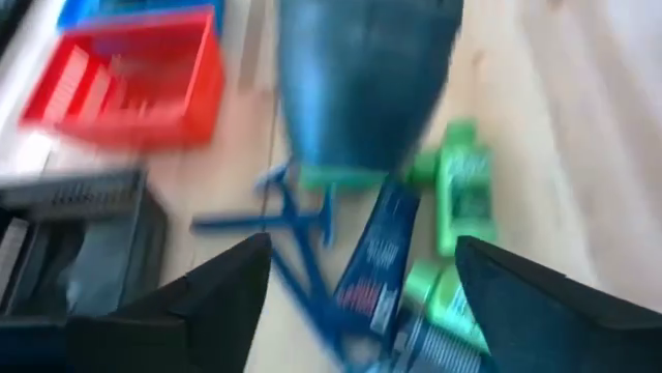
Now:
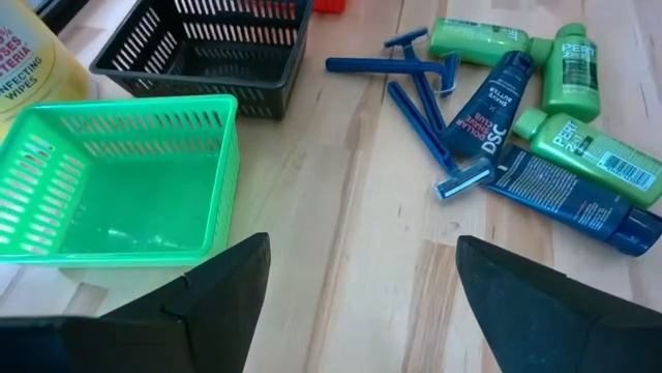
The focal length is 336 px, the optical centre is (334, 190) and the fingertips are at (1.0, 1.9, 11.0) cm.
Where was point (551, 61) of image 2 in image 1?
[439, 183]
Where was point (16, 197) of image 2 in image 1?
out of view
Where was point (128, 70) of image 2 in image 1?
out of view
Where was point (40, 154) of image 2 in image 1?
out of view
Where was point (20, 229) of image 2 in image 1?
out of view
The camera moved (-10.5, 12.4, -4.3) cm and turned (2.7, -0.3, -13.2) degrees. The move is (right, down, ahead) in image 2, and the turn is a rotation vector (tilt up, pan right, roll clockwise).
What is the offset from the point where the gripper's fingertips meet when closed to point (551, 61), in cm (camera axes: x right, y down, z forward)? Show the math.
Match in image 1: (439, 183)
Lens distortion: small
Without the rotation = (439, 183) rotated by (-2.7, 0.3, 13.2) degrees = (438, 223)
Parallax in y = 223 - 61 = 162 px
Pixels from centre = 223 - 190 = 33 px
Depth = (focal length * move down - pixels from centre * move ahead) / parallax = (336 * 12.4 - 33 * (-4.3)) / 162 = (4166.4 - (-141.9)) / 162 = 4308.3 / 162 = 26.6 cm
Right of the camera ≈ 17.5 cm
Down from the camera ≈ -10.3 cm
From the fingertips = (right, down, depth) - fingertips = (17.5, -10.3, 26.6) - (1.0, 1.9, 11.0) = (16.5, -12.2, 15.6) cm
Would closing now pinch that exact spot? no
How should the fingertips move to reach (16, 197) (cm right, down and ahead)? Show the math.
Match in image 1: out of view, so can't triangulate
Estimated depth ≈ 21.9 cm
Right of the camera ≈ -21.0 cm
Down from the camera ≈ 0.5 cm
From the fingertips = (right, down, depth) - fingertips = (-21.0, 0.5, 21.9) - (1.0, 1.9, 11.0) = (-22.0, -1.4, 10.9) cm
Would closing now pinch that exact spot? no
